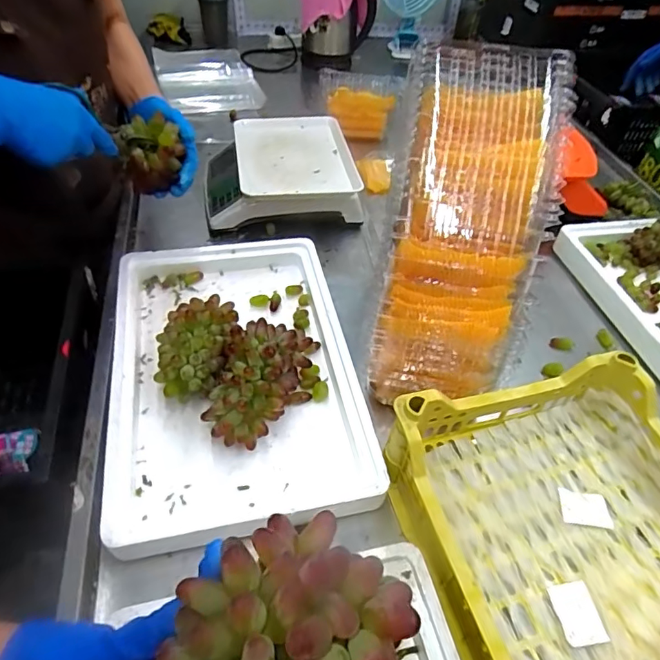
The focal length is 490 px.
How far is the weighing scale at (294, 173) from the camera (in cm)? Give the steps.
Opposite edges: (204, 183), (364, 184)
True span ≈ 30.8 cm
Span in pixels = sqrt((364 - 204)^2 + (184 - 183)^2) = 160 px
Depth = focal length * true span / span in pixels = 490 * 30.8 / 160 = 94.3 cm
